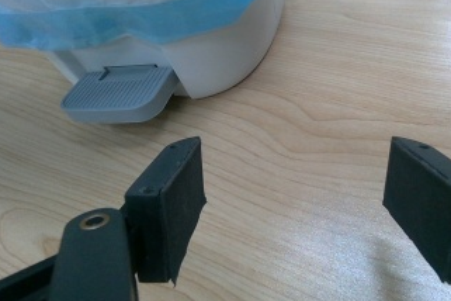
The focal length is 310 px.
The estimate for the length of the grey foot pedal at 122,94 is 6.9 centimetres.
